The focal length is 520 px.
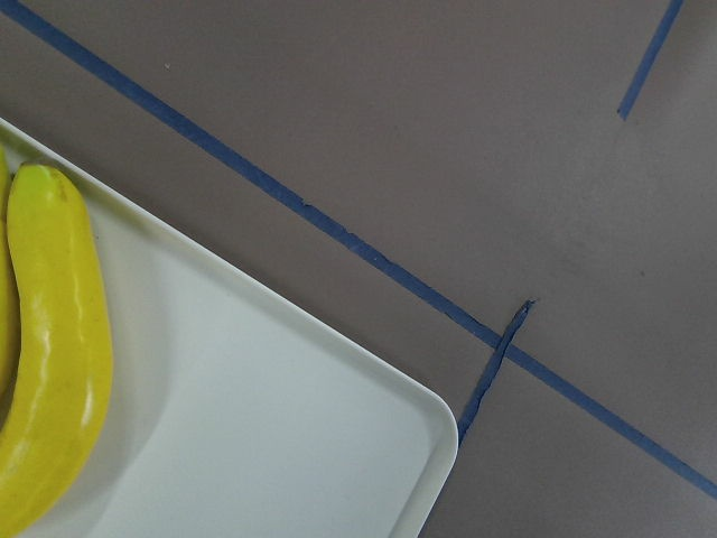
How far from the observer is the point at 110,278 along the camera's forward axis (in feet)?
0.934

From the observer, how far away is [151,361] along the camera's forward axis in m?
0.288

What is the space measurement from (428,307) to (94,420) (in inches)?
7.92

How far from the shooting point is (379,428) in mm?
323

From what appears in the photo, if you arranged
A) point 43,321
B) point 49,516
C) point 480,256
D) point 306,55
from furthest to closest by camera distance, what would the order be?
point 480,256 → point 306,55 → point 49,516 → point 43,321

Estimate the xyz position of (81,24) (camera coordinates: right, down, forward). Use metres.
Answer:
(-0.154, -0.138, 0.288)

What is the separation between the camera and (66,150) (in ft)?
0.927

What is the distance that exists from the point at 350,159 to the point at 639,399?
27.9cm

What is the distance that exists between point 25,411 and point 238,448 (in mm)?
109

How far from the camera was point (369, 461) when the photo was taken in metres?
0.320

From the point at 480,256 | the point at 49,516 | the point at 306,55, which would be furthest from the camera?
the point at 480,256

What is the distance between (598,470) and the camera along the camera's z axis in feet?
1.228

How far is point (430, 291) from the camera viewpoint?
0.343m

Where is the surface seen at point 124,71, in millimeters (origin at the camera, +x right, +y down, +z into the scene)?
(-132, -113, 293)

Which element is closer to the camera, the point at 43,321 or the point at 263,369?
the point at 43,321

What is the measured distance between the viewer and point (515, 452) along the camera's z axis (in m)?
0.354

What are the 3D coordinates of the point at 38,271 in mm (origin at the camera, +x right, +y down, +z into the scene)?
(-152, 0, 247)

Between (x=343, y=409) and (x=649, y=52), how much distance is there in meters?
0.367

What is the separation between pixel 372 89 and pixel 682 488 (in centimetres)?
37.6

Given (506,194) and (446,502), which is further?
(506,194)

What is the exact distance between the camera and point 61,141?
11.10 inches

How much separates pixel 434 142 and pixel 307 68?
0.312ft

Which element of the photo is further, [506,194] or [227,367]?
[506,194]
